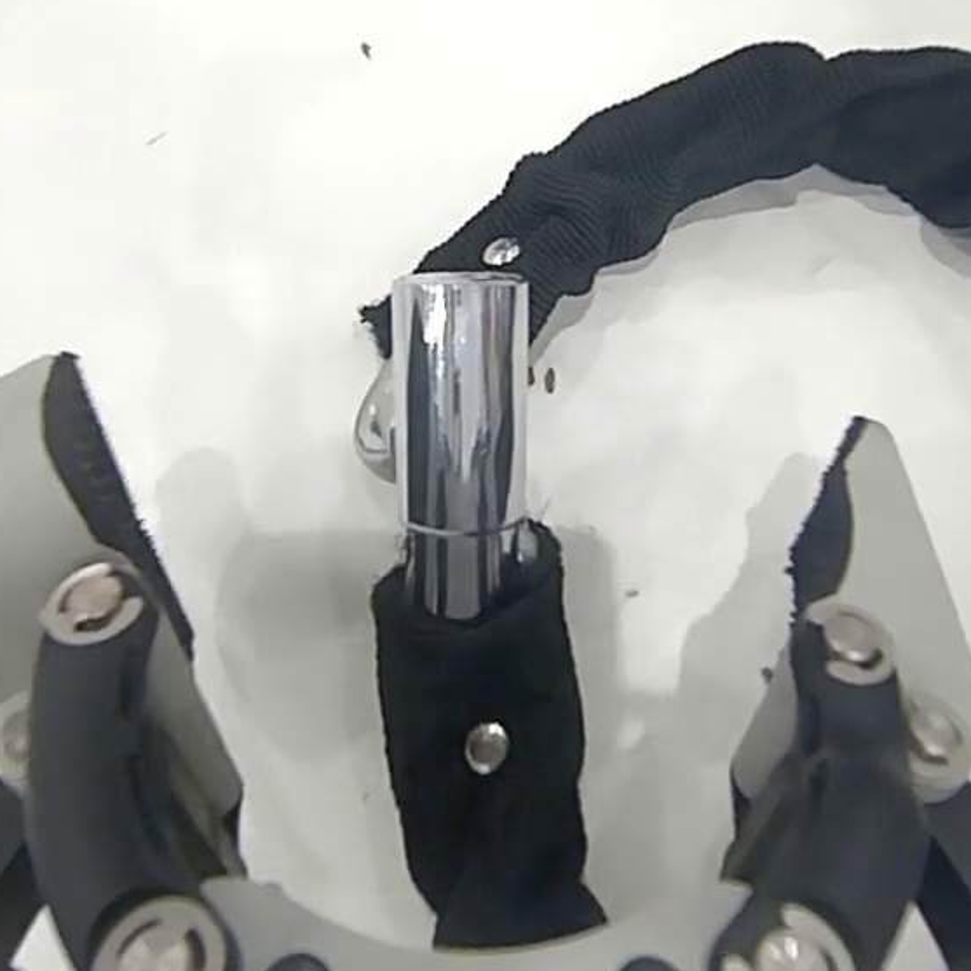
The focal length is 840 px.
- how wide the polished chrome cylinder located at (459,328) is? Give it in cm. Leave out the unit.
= 1.8
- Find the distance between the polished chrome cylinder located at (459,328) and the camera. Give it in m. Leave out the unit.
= 0.110
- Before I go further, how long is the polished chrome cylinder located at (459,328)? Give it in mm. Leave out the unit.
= 46
